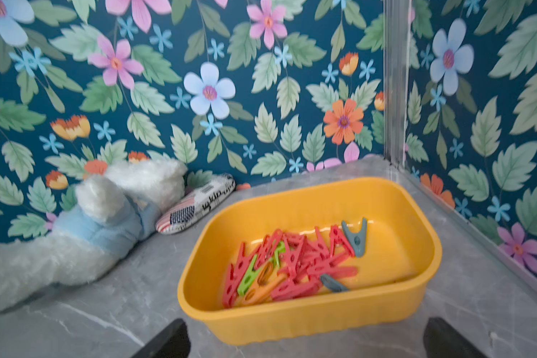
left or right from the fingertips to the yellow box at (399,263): right
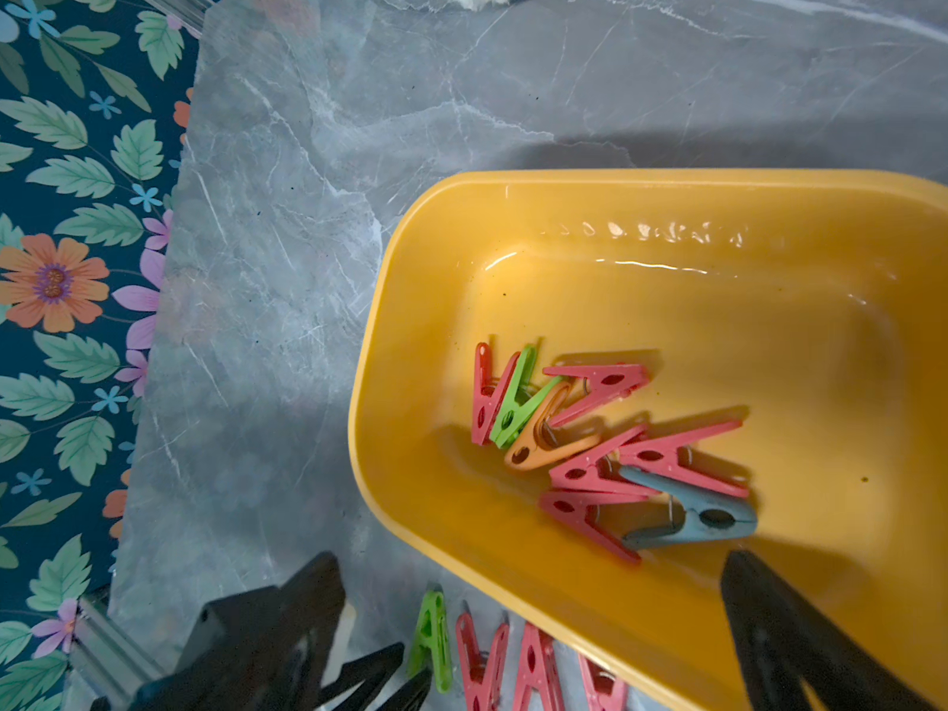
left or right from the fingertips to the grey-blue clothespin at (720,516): right
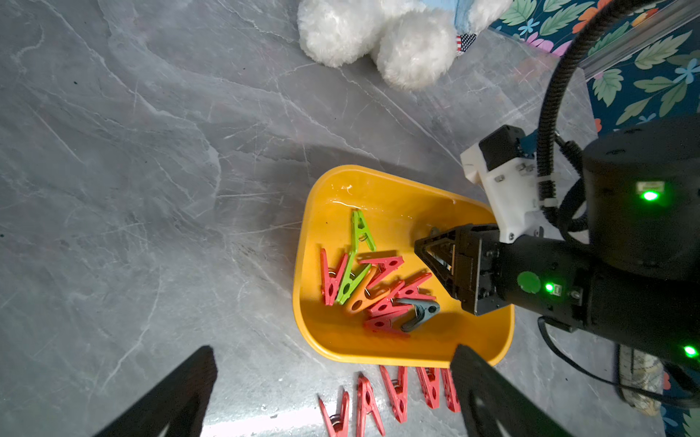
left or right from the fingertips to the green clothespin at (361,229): right
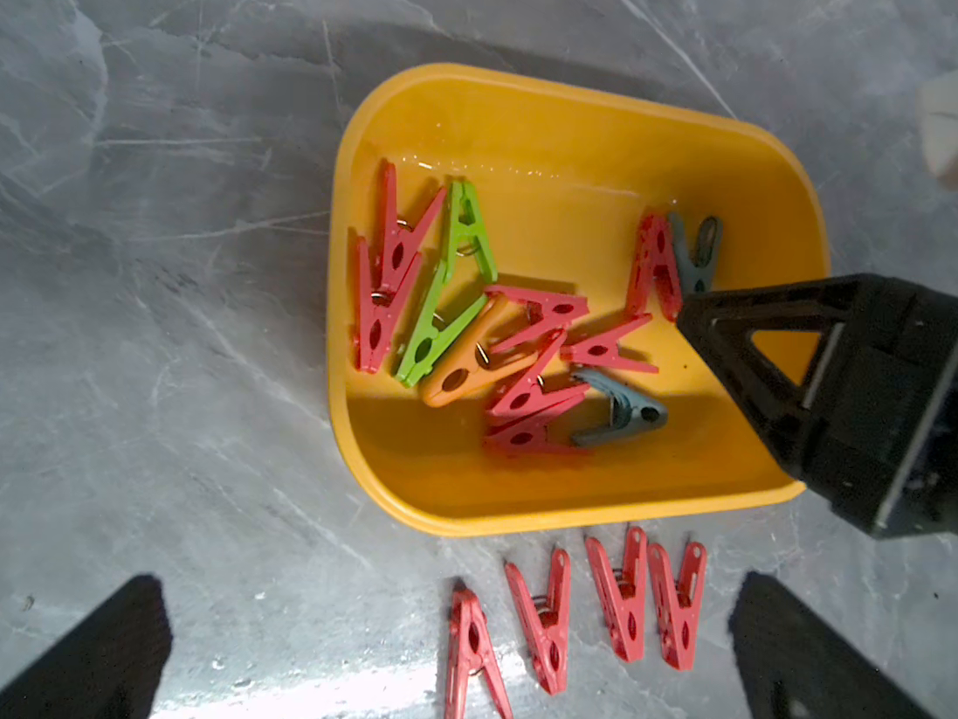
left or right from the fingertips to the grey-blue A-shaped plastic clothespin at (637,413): right
